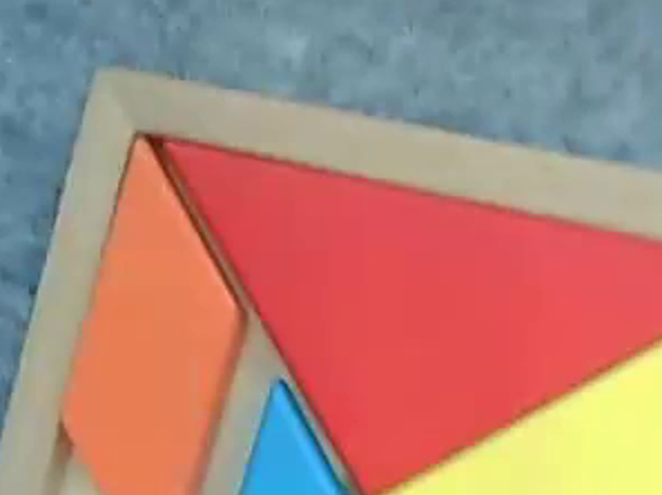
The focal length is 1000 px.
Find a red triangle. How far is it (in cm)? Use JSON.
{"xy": [440, 315], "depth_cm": 15.2}
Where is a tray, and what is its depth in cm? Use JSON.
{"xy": [440, 146], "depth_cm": 15.4}
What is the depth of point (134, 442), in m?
0.163
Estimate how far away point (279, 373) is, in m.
0.162
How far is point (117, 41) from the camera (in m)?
0.176
